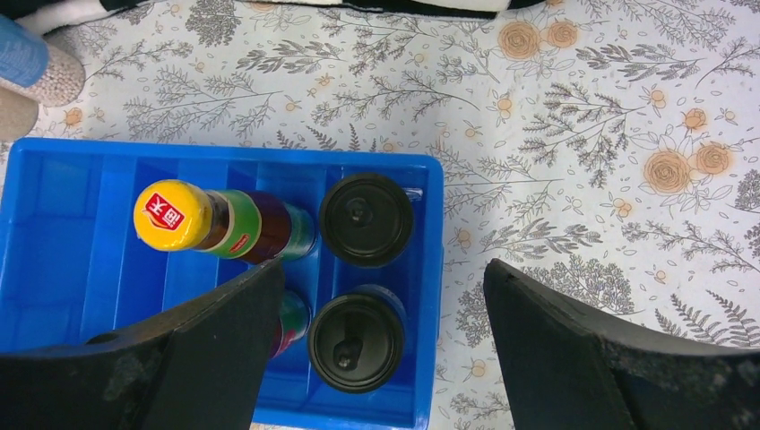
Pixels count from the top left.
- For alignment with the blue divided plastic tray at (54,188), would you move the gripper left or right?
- Left, that's it.
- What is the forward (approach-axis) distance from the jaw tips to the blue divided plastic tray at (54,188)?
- Approximately 6.0 in.
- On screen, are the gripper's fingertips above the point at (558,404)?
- Yes.
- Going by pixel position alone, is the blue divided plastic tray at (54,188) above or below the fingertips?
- The blue divided plastic tray at (54,188) appears above the fingertips in the image.
